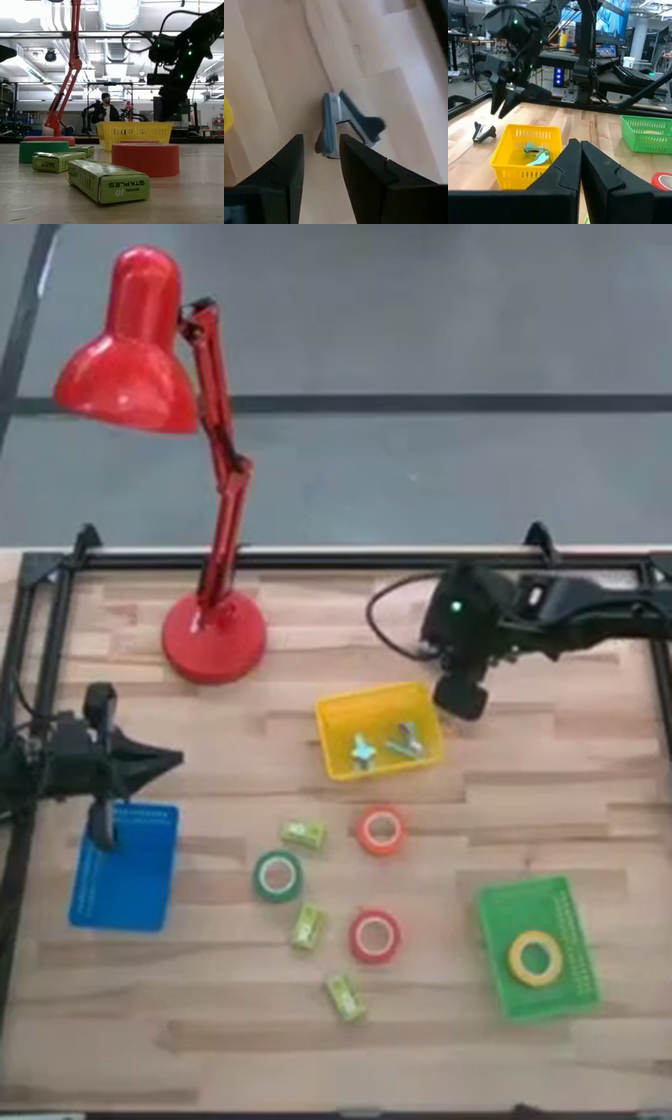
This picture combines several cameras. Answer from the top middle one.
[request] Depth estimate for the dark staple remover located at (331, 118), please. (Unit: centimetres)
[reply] 16 cm
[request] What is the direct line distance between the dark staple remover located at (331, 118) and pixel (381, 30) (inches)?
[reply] 4 in
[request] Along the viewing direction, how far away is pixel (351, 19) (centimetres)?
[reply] 20 cm
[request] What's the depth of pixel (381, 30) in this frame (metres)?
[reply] 0.21 m
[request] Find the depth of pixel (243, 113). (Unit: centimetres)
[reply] 16 cm
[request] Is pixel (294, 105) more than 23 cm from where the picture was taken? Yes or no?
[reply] no
